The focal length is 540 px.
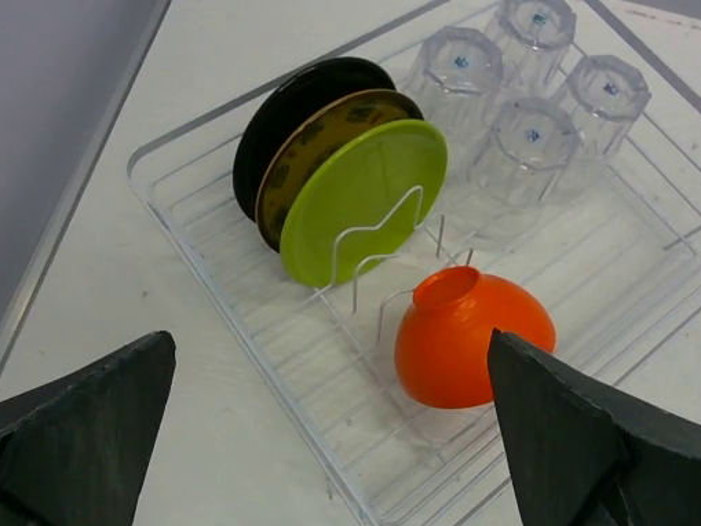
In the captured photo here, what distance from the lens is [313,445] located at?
398 mm

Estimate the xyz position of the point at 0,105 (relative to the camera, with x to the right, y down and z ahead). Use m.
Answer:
(-0.266, -0.120, 0.411)

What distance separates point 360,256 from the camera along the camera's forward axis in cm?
42.4

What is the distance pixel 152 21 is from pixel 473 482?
1.722ft

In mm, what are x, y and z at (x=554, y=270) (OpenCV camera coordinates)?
(182, 7, 476)

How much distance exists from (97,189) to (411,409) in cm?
32.3

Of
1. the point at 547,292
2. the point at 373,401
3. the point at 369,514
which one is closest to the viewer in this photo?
the point at 369,514

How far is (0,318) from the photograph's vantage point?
429 mm

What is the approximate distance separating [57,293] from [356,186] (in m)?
0.26

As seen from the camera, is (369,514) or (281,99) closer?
(281,99)

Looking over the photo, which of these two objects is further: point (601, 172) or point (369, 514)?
point (601, 172)

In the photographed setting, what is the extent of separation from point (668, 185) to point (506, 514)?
355 mm

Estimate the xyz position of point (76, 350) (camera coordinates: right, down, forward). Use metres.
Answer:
(-0.211, 0.067, 0.411)

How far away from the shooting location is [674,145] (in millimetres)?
543

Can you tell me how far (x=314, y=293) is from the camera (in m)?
0.45

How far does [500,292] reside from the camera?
34.8cm

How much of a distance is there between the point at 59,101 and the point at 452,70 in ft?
1.12

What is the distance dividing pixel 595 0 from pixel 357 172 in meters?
0.44

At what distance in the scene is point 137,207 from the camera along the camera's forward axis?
0.46 meters

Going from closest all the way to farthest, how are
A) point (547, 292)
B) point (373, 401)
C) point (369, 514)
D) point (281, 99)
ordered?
point (281, 99) < point (369, 514) < point (373, 401) < point (547, 292)

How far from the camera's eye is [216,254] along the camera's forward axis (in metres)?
0.45

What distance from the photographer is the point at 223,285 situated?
44.2 cm

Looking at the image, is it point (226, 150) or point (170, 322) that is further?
point (226, 150)
